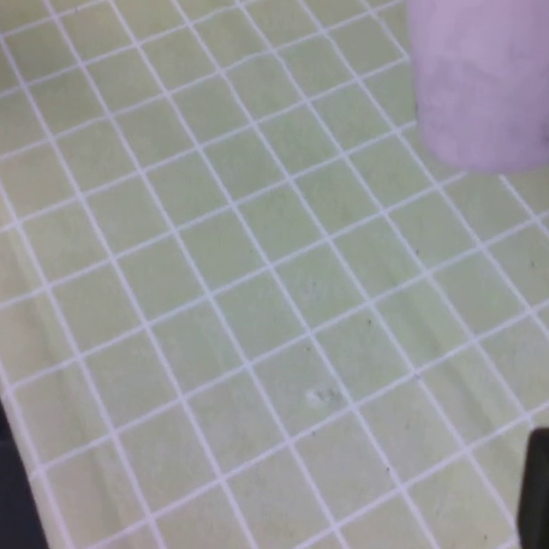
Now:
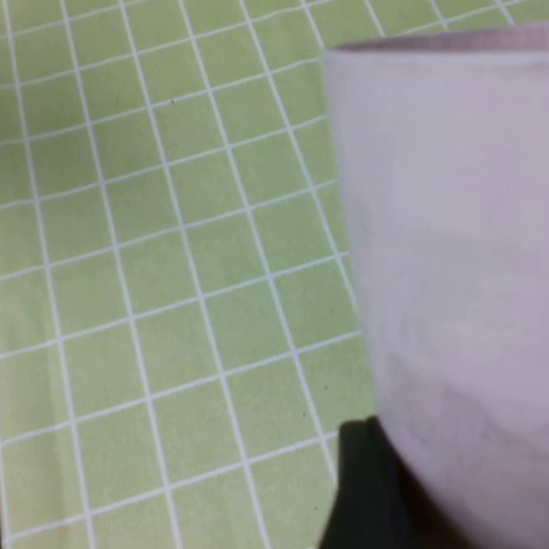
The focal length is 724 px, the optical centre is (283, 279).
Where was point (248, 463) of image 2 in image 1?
[211, 293]
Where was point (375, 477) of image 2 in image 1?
on the gripper
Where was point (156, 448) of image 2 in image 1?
[129, 295]
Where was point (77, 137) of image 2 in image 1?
out of view
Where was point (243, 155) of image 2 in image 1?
[152, 49]
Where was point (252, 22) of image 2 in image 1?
out of view
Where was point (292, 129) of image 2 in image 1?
[192, 23]
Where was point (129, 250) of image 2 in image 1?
[64, 139]
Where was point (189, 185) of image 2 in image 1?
[108, 80]
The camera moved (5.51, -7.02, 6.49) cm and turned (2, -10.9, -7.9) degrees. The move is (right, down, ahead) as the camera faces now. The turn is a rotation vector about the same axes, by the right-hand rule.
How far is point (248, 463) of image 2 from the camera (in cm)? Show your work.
Same point in image 1: (211, 293)
Lens distortion: small
Corrected for the turn = (211, 293) rotated by (-2, 10.9, 7.9) degrees = (346, 318)
Shift in y = 318 − 463 = -145 px
Pixels from centre = 318 − 279 = 39 px
Depth = (focal length × move down − pixels from centre × move ahead) / shift = (724 × (-7.02) − 39 × 6.49) / (-145) = (-5082.48 − 253.11) / (-145) = -5335.59 / (-145) = 36.8 cm
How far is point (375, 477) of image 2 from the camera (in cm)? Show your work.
Same point in image 1: it moves with the camera, so can't triangulate
Depth by eye ≈ 9.7 cm
